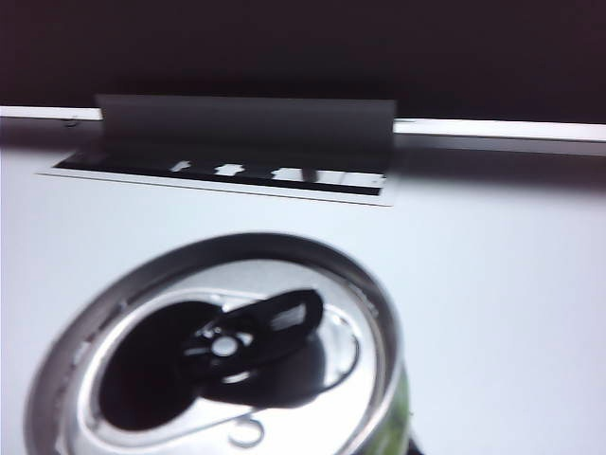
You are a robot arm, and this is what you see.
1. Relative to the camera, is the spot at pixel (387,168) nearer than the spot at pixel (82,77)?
yes
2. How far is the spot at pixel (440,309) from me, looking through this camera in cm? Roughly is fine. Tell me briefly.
Close to 26 cm.
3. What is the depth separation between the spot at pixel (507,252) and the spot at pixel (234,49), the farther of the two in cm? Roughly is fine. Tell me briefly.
The spot at pixel (234,49) sits 16 cm further back.
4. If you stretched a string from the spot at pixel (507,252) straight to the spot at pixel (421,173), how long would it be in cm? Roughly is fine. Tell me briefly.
That's roughly 13 cm.
